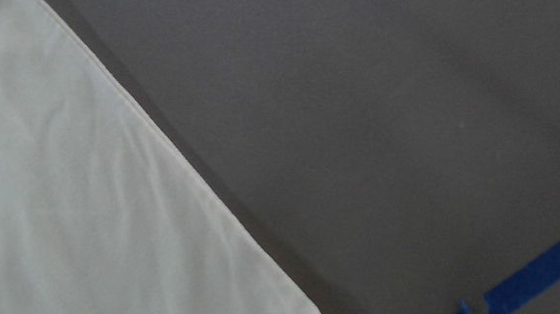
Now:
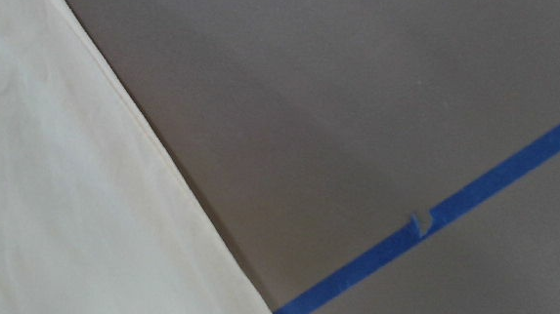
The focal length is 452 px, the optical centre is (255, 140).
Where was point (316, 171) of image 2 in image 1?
[331, 242]
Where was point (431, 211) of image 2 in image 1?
[486, 295]
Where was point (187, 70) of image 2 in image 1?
[161, 112]
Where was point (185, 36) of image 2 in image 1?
[158, 69]
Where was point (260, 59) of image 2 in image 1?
[255, 98]
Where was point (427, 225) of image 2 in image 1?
out of view
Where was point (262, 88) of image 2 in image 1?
[258, 134]
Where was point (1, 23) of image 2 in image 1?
out of view
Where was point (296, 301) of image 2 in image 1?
out of view
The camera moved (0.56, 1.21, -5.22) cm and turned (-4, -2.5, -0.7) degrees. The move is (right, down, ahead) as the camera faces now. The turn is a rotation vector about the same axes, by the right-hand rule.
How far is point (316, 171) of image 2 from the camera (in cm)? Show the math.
Same point in image 1: (331, 242)
Lens distortion: small
With the camera's turn undone = (331, 242) rotated by (4, 2.5, 0.7) degrees = (349, 211)
Parallax in y = 211 - 171 = 40 px
Pixels from centre = 211 - 140 = 71 px
Depth = (focal length * move down - pixels from centre * move ahead) / parallax = (452 * 1.21 - 71 * (-5.22)) / 40 = (546.92 - (-370.62)) / 40 = 917.54 / 40 = 22.9 cm
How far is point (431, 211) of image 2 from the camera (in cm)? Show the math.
Same point in image 1: (486, 295)
Lens distortion: small
With the camera's turn undone = (486, 295) rotated by (4, 2.5, 0.7) degrees = (504, 267)
Parallax in x = 504 - 431 = 73 px
Pixels from centre = 504 - 255 = 249 px
Depth = (focal length * move right - pixels from centre * move ahead) / parallax = (452 * 0.56 - 249 * (-5.22)) / 73 = (253.12 - (-1299.78)) / 73 = 1552.9 / 73 = 21.3 cm
